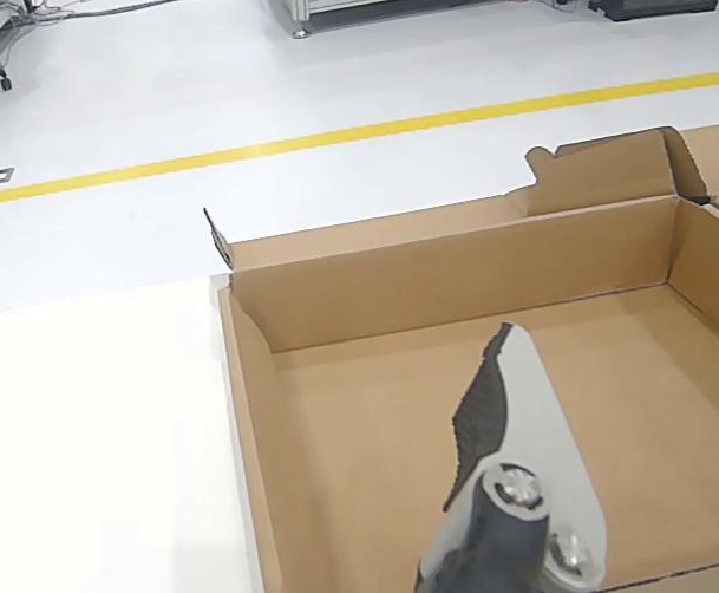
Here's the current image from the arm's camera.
<question>Which lies at a shorter distance from the camera: the spot at 602,435 or the spot at 471,57?</question>
<answer>The spot at 602,435, it seems.</answer>
<question>How far is the spot at 471,57 away from the spot at 254,364?</question>
<answer>They're about 266.4 cm apart.</answer>
<question>Quick one: depth of the spot at 248,469?</question>
<answer>Close to 26.5 cm.</answer>
<question>Less than 20 cm between the lens and the spot at 254,364?</question>
<answer>No.</answer>
<question>Find out if the spot at 250,572 is farther than 20 cm from the camera</question>
<answer>Yes.</answer>
<question>Guess how far the spot at 589,373 is from the lens.</question>
<answer>It's about 40.3 cm away.</answer>
<question>please estimate depth for the spot at 165,178</question>
<answer>I'd say 198.7 cm.</answer>
